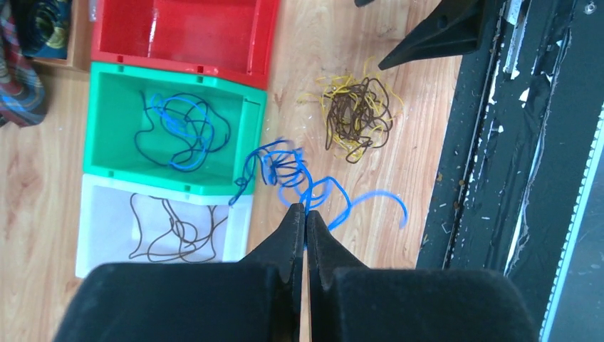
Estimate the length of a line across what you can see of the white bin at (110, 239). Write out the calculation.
Actual size ≈ 18.6 cm
Edges: (80, 225), (247, 238)
Size in pixels = √((247 - 80)² + (238 - 225)²) = 168 px
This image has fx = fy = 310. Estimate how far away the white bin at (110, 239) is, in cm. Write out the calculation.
Depth = focal length × actual size / size in pixels = 310 × 18.6 / 168 = 34.3 cm
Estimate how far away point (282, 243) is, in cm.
9.5
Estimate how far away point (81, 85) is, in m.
0.410
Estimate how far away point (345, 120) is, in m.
0.372
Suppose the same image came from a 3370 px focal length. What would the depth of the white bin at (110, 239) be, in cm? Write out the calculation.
Depth = focal length × actual size / size in pixels = 3370 × 18.6 / 168 = 373.1 cm
